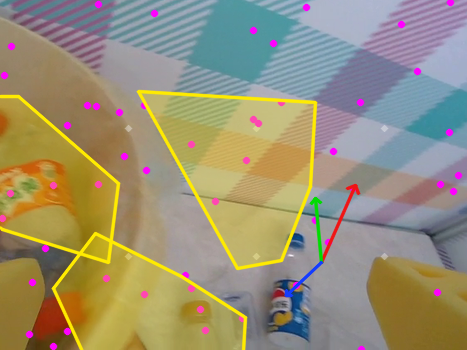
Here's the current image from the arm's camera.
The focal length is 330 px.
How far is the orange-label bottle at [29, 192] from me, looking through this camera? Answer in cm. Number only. 21.7
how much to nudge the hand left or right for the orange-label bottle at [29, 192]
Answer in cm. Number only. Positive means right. -11.7
